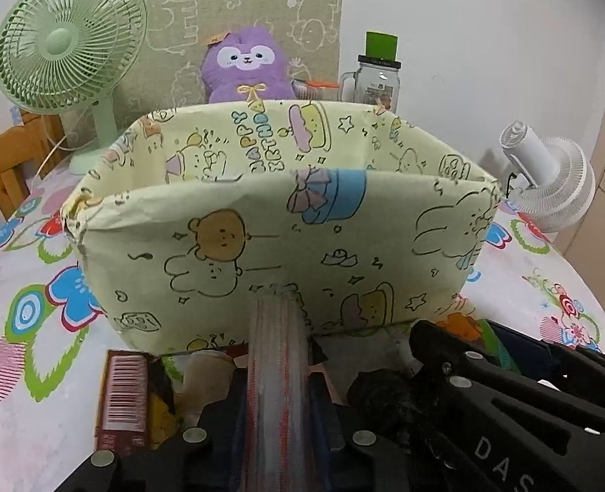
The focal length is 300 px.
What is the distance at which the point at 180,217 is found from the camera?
9.4 centimetres

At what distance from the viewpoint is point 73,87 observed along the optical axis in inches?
10.33

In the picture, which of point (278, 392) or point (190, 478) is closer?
point (190, 478)

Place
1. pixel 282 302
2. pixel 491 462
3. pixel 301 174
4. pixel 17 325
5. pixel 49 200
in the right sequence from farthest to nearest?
pixel 49 200 → pixel 17 325 → pixel 282 302 → pixel 301 174 → pixel 491 462

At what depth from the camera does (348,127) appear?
240mm

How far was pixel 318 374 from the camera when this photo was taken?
10.1cm

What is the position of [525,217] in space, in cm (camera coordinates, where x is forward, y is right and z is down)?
(33.2, 30.2, -5.4)

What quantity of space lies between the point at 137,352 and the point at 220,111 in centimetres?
18.2

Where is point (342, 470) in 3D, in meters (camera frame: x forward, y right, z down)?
(0.058, 0.011, 0.052)

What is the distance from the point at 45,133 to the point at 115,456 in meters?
0.631

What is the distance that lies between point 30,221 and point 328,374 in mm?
383

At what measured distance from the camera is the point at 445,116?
25.27 inches

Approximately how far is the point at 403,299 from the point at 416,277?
1.6 cm

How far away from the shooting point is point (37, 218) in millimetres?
270

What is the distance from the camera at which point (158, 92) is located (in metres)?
0.482

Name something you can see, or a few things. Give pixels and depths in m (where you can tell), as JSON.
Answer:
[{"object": "clear plastic pack", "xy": [277, 424]}, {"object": "yellow box", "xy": [272, 251], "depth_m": 0.115}, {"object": "barcoded packet", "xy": [123, 397], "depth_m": 0.081}]

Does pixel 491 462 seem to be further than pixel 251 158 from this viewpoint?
No

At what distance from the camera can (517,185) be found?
0.608m
